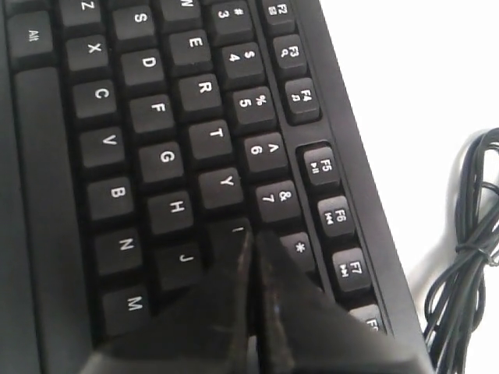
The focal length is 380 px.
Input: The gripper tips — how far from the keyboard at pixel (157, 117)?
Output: ~6.8 cm
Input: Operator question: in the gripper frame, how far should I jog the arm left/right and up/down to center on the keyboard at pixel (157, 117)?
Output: 3.5 cm left and 4.3 cm up
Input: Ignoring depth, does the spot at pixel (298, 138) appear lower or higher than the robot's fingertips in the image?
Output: higher
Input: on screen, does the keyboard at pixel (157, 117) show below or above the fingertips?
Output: above
